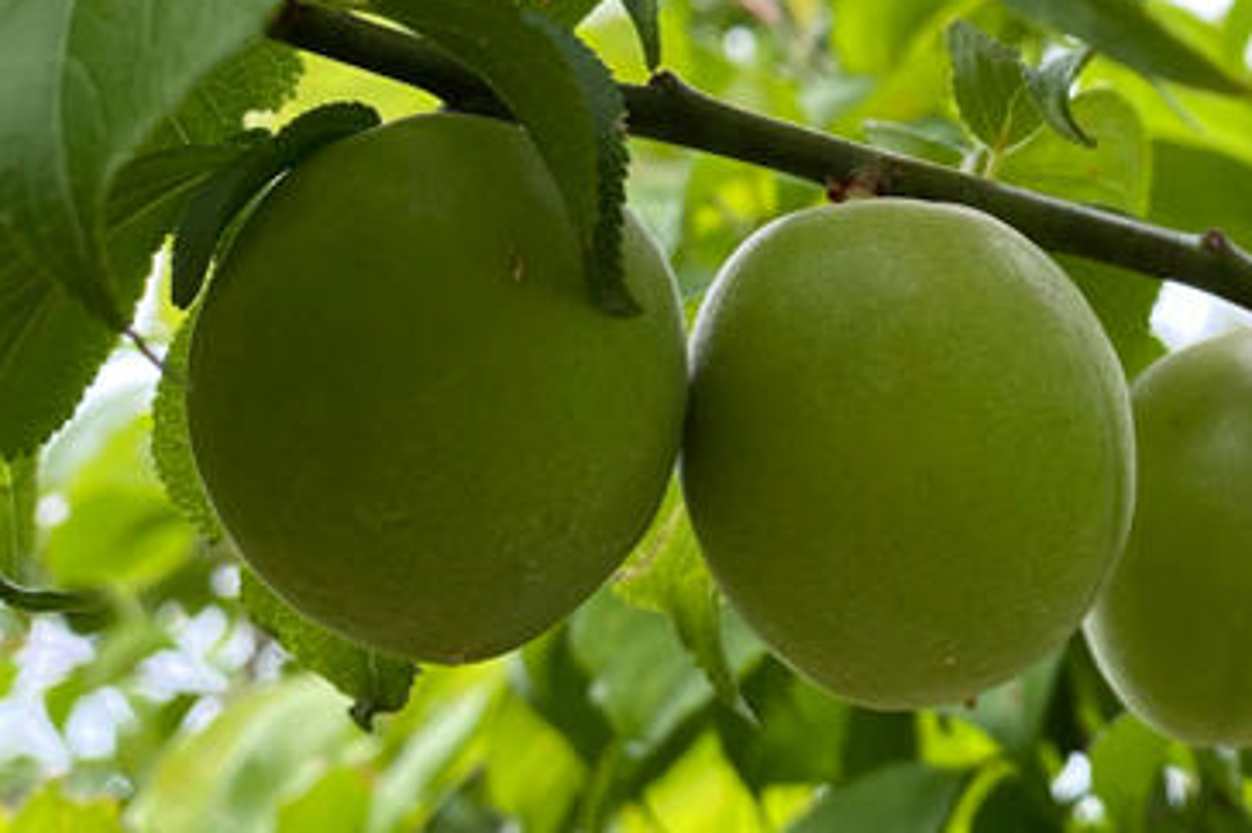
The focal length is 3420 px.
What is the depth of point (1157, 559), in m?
0.352
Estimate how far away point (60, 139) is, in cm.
22.9
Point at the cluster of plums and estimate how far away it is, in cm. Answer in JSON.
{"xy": [923, 425], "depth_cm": 30.2}
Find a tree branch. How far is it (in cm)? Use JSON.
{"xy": [813, 160], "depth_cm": 31.3}
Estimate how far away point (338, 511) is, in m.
0.286
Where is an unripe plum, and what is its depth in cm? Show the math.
Location: (431, 390)
Endpoints: (376, 129), (486, 652)
Size in pixels = √((486 - 376)² + (652 - 129)²) = 534 px
True size ≈ 4.4 cm
Distance from the camera = focal length × true size / size in pixels = 3420 × 4.4 / 534 = 28.2 cm
